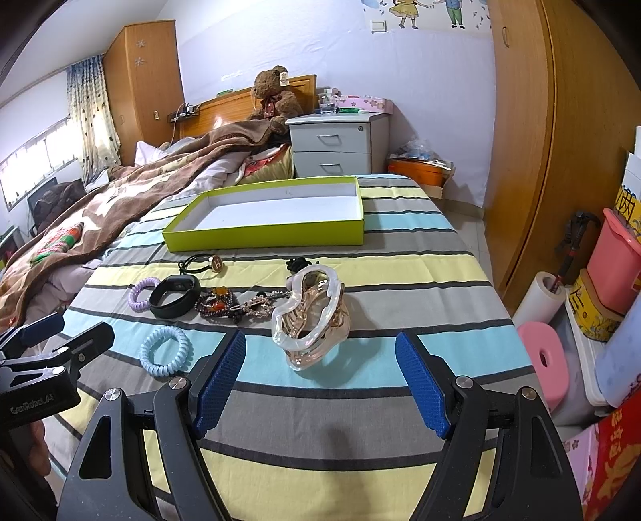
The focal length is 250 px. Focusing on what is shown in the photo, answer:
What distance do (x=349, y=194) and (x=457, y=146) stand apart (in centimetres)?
117.9

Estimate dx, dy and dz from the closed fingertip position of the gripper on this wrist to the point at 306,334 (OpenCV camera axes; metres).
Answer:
(-0.010, 0.009, 0.041)

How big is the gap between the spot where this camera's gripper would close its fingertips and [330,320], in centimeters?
3.1

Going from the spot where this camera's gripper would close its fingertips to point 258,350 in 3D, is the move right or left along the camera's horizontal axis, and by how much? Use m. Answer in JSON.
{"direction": "left", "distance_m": 0.049}

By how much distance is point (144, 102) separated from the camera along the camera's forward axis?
4.460ft

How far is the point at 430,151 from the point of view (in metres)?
1.17

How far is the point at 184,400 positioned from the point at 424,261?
250 mm

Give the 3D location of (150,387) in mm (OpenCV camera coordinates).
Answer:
(-142, 99, 154)

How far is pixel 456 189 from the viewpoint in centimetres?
126.4

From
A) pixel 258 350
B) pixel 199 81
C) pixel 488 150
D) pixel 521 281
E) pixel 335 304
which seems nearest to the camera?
pixel 335 304

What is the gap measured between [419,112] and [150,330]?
1.50 m

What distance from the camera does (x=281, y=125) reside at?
105.5 centimetres

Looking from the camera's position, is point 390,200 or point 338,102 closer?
point 390,200

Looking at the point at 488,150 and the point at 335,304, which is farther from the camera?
the point at 488,150

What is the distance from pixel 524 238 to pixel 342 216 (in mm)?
620

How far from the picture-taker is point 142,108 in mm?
1384

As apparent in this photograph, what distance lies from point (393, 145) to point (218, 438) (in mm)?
1507

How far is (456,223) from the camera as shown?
1.24 meters

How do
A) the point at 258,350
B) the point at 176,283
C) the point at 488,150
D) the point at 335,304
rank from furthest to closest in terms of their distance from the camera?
the point at 488,150 > the point at 176,283 > the point at 258,350 > the point at 335,304

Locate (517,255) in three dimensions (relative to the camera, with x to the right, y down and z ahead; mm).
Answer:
(626, -45, 588)

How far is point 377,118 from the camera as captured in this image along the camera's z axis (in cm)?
96.1

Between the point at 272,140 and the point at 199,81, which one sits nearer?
the point at 272,140

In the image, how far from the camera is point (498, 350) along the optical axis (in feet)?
0.51

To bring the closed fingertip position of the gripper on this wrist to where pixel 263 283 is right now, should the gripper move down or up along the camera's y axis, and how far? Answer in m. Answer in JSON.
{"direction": "up", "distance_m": 0.022}

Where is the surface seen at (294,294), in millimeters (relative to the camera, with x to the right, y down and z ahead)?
(-18, 19, 185)

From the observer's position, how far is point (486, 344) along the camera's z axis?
16.2cm

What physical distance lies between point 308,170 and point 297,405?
1.14 meters
